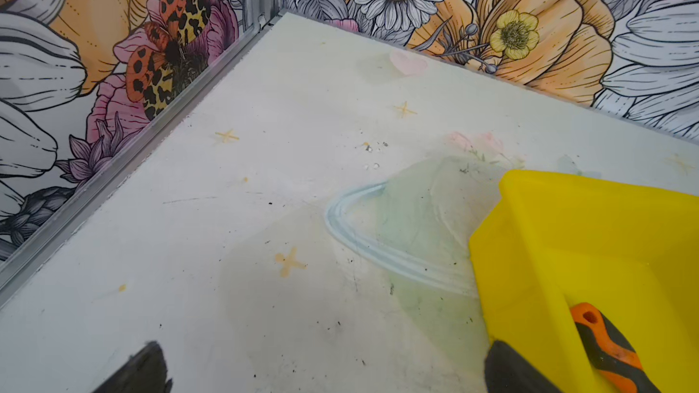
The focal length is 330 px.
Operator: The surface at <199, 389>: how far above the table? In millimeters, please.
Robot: 0 millimetres.
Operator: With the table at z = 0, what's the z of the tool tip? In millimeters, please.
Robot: 125 millimetres.
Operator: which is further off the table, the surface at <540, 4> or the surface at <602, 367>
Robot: The surface at <540, 4>.
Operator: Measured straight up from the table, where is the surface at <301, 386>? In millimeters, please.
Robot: 0 millimetres.
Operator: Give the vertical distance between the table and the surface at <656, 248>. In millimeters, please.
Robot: 28 millimetres.
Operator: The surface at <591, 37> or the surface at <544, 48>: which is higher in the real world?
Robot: The surface at <591, 37>.
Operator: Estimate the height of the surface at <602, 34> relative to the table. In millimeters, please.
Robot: 70 millimetres.
